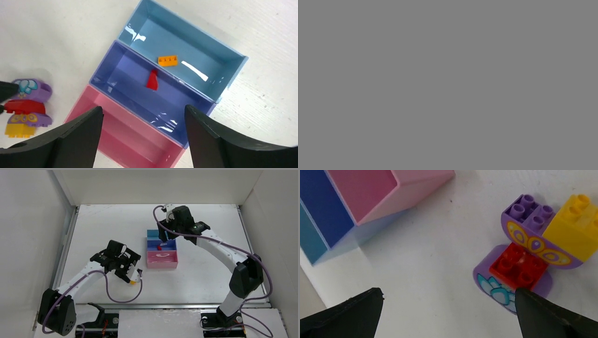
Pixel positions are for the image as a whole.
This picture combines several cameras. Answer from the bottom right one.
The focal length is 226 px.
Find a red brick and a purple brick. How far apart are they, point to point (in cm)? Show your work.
Red brick: at (521, 263), depth ≈ 16.0 cm
Purple brick: at (529, 213), depth ≈ 16.7 cm
Offset in the image plane ≈ 3.8 cm
Depth offset = 16.7 − 16.0 = 0.7 cm
Distance = √(offset in the image plane² + depth offset²) = √(3.8² + 0.7²) = 3.9 cm
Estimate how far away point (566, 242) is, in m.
0.142
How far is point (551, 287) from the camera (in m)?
0.196
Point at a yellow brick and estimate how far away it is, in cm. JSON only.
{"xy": [578, 225], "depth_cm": 13.5}
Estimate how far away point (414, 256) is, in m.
0.286
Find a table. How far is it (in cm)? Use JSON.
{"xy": [443, 230], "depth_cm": 24.3}
